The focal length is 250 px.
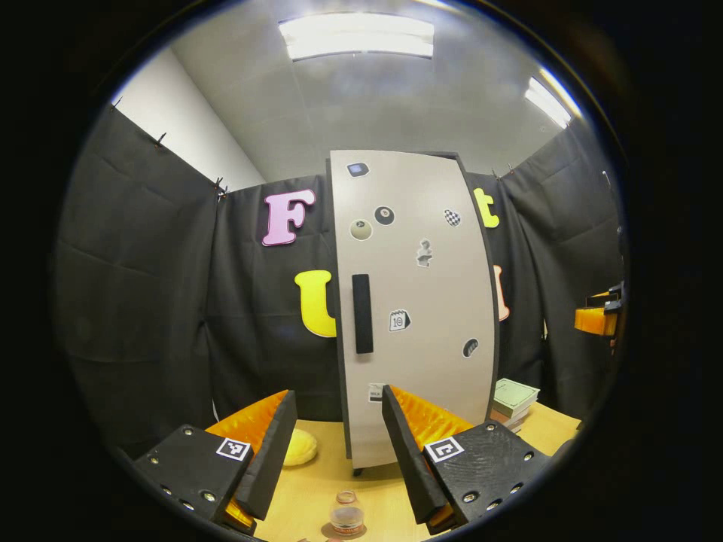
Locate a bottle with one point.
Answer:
(346, 516)

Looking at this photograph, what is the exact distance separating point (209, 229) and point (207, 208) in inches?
6.22

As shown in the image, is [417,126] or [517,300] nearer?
[517,300]

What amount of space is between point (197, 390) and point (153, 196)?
43.90 inches

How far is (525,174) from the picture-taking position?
4.092ft

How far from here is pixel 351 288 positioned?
54.4 cm

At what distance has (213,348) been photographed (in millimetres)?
972

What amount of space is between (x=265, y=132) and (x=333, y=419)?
113.22 inches

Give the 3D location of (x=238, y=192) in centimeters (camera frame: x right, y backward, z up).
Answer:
(-75.6, -128.0, 56.6)

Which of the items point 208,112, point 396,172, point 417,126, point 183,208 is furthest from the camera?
point 417,126

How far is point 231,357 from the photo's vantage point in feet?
3.106

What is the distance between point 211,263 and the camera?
44.87 inches

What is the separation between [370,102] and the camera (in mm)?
1724

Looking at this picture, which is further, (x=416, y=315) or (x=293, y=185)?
(x=293, y=185)

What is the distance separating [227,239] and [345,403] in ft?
3.715

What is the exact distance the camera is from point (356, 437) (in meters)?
0.444

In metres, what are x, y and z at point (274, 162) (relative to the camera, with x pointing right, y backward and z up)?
(-1.070, -2.614, 1.585)

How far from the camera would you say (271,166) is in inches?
106.82
